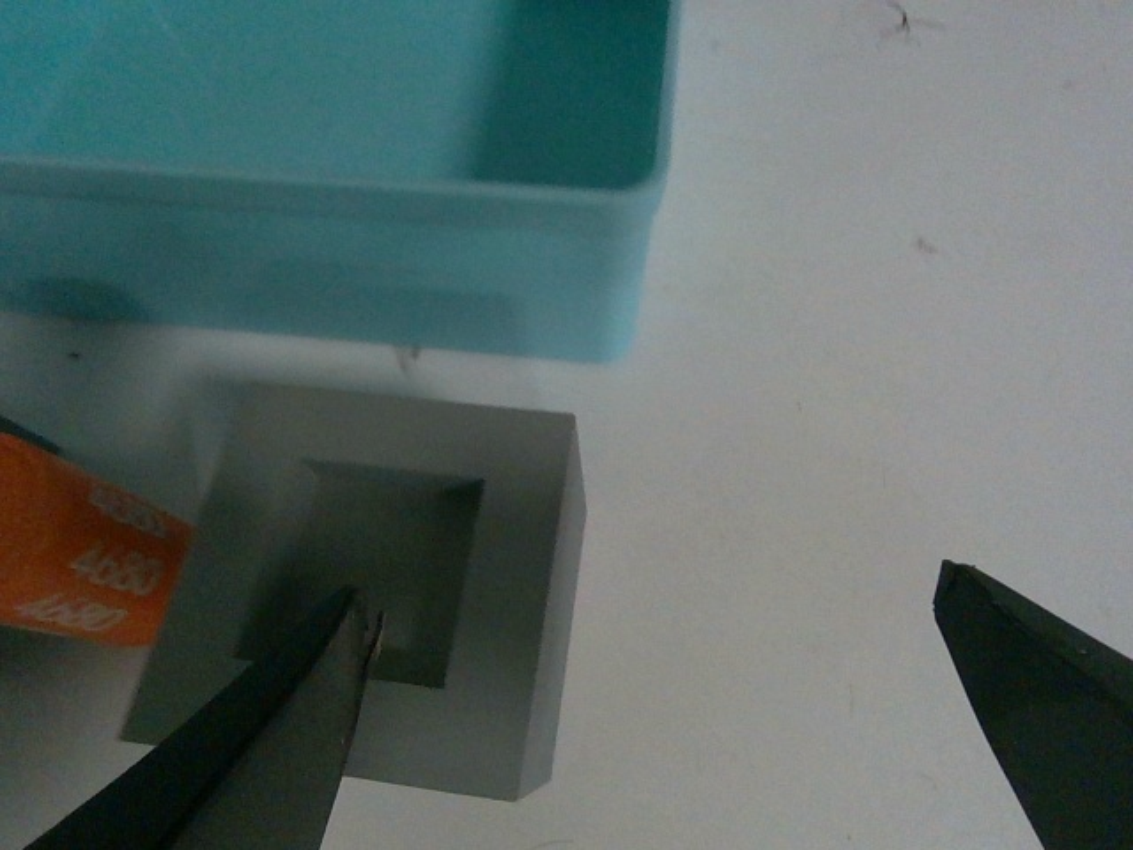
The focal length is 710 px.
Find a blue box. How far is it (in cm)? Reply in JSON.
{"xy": [372, 133], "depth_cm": 33.8}
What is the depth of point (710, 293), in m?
0.296
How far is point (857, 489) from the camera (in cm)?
25.8
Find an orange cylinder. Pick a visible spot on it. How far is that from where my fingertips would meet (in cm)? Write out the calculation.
Where the fingertips would meet: pixel (622, 591), depth ≈ 10.0 cm
Orange cylinder: pixel (92, 556), depth ≈ 19.5 cm
Forward = object depth - fingertip depth = 19.5 - 10.0 = 9.5 cm
Right of the fingertips ≈ -14.0 cm
Down from the fingertips ≈ 1.2 cm
Straight-line distance = √(forward² + right² + down²) = √(9.5² + (-14.0)² + 1.2²) = 17.0 cm
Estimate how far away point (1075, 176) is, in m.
0.309
